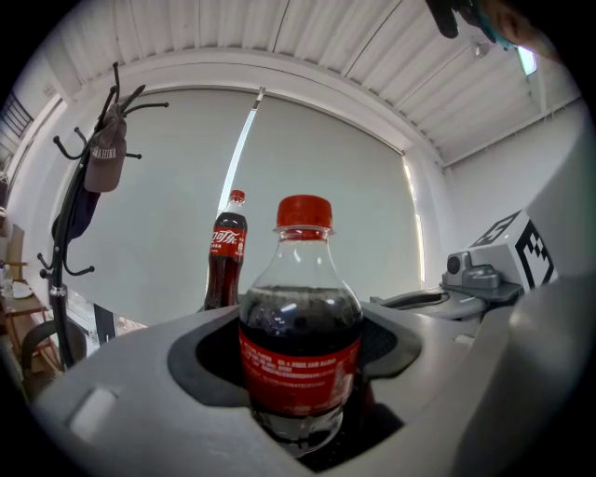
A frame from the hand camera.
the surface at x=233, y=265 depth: 8.5 inches
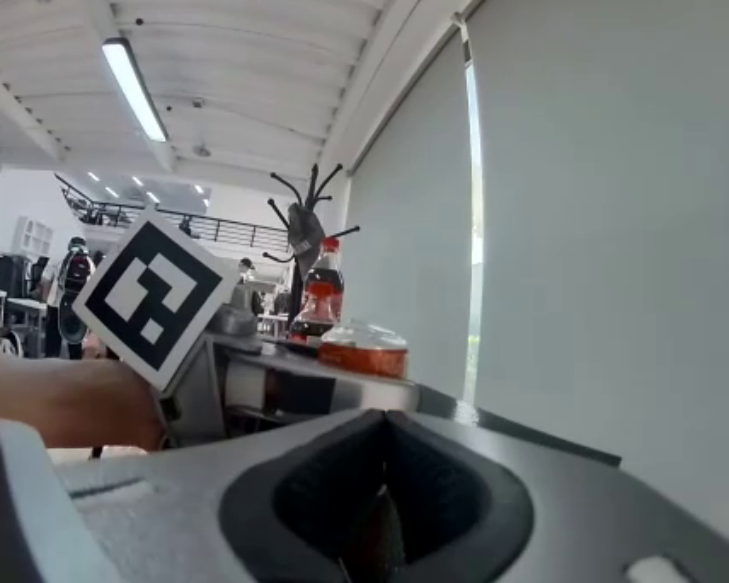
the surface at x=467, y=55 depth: 31.0 inches
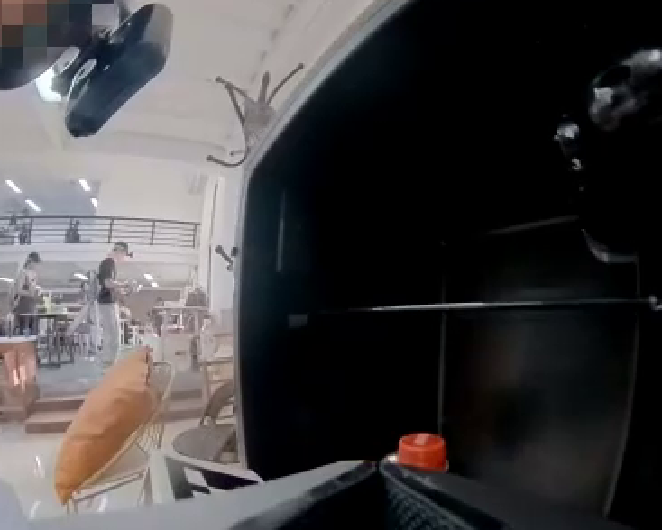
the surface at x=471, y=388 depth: 13.5 inches
